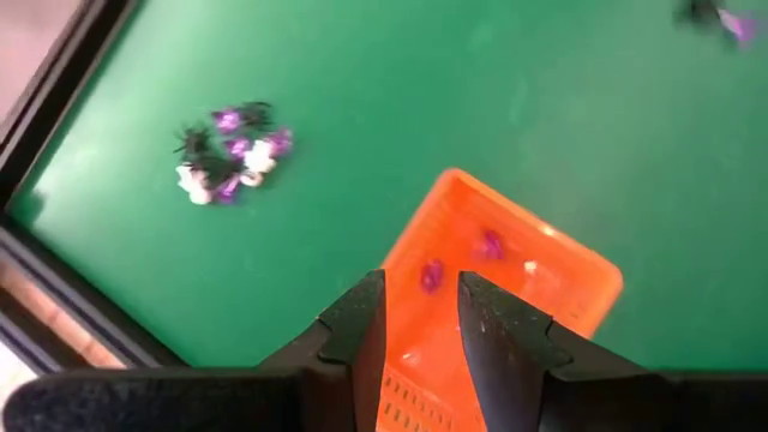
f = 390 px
<question>is the orange tray located at (556, 274) on the gripper's right side
Answer in JSON.</question>
<answer>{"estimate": true}</answer>
<question>Can you tell how far the orange tray located at (556, 274) is from the camera, in centimeters? A rough figure will do. Answer in JSON.</question>
<answer>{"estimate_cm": 26}</answer>
